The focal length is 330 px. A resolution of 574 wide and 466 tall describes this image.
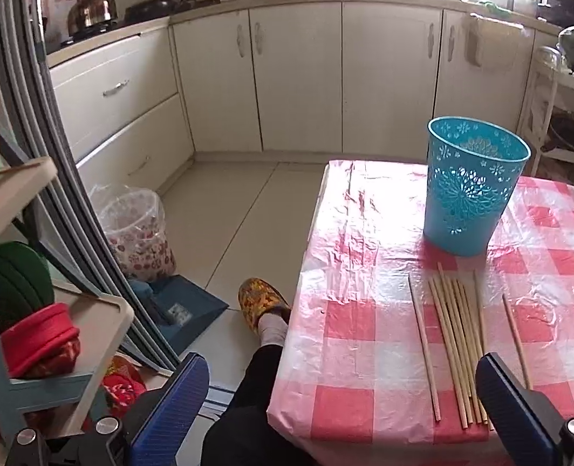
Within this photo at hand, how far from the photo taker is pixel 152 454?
71 millimetres

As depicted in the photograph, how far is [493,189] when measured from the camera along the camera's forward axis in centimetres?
32.6

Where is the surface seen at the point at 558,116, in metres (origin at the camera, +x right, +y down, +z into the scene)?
(1.016, -0.493, 0.909)

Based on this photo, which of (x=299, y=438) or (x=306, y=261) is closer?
(x=299, y=438)

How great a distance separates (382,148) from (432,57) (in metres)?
0.46

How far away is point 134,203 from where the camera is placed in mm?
976

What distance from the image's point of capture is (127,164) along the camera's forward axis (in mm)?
1157

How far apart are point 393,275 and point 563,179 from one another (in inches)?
41.85

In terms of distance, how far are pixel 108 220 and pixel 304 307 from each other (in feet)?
2.71

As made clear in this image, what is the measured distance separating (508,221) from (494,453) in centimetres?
36.6

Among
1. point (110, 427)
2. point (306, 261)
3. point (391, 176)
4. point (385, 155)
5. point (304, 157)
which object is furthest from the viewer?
point (304, 157)

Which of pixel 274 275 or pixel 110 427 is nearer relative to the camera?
pixel 110 427

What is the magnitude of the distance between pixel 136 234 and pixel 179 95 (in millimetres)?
829

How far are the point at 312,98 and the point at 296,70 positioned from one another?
13.7cm

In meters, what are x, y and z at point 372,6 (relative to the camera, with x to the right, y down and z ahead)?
(0.270, -0.839, 0.985)

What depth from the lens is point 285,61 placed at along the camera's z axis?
1.22 metres

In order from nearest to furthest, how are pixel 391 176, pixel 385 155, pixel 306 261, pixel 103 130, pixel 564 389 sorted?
1. pixel 564 389
2. pixel 306 261
3. pixel 391 176
4. pixel 103 130
5. pixel 385 155

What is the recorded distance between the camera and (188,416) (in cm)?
9.5

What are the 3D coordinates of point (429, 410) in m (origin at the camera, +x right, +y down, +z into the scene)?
(0.127, 0.163, 0.253)

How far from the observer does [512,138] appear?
0.36 m

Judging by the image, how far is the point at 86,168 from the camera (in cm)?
95.0

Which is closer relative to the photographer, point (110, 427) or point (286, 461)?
point (110, 427)

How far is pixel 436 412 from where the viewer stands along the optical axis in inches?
9.77
